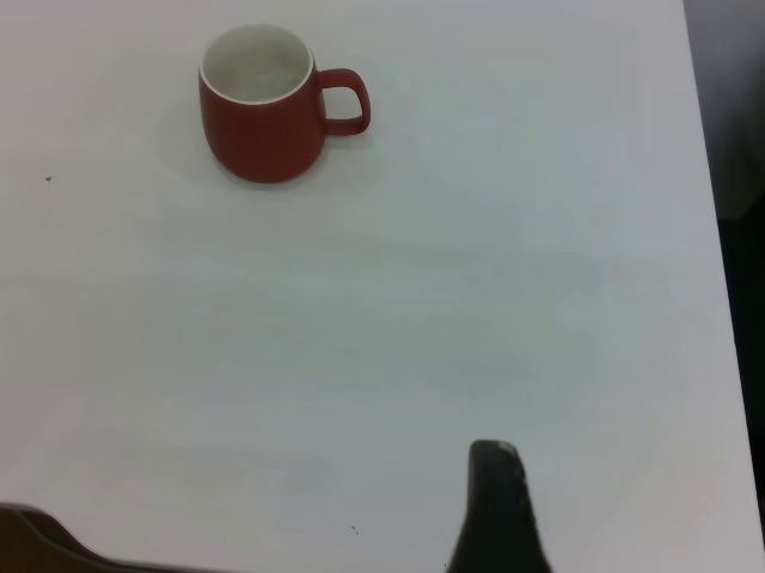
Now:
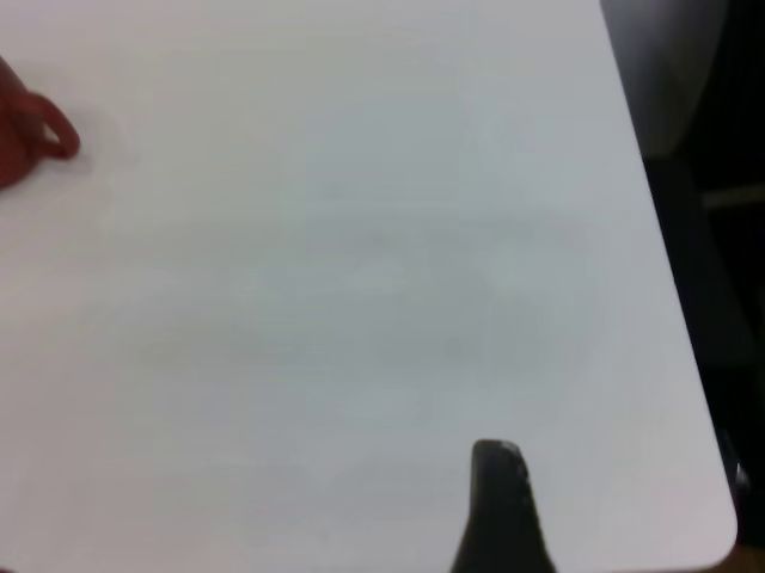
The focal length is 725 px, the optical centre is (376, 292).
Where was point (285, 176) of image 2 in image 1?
[362, 183]
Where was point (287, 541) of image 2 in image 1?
[316, 535]
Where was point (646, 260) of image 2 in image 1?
[709, 318]
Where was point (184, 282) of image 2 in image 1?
[252, 270]
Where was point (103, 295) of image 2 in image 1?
[174, 271]
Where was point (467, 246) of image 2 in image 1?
[531, 277]
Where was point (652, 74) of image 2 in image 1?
[729, 139]
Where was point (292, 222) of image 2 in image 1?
[363, 228]
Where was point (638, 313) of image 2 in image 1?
[695, 369]
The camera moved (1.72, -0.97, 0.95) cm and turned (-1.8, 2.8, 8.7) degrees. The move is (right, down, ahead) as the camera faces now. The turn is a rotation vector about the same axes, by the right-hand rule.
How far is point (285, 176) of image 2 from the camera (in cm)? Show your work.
Same point in image 1: (362, 183)
Lens distortion: small
Without the rotation = (362, 183) rotated by (1.8, -2.8, -8.7) degrees = (308, 165)
Disparity in x = 308 - 285 = 23 px
Pixels from centre = 308 - 376 = -68 px
Depth = (focal length * move right - pixels from centre * move ahead) / disparity = (725 * 1.72 - (-68) * 0.95) / 23 = (1247 - (-64.6)) / 23 = 1311.6 / 23 = 57.0 cm
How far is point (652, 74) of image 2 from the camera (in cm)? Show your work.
Same point in image 1: (729, 139)
Lens distortion: small
Without the rotation = (729, 139) rotated by (1.8, -2.8, -8.7) degrees = (661, 70)
Disparity in x = 661 - 652 = 9 px, too small to triangulate
Depth ~ 119.6 cm
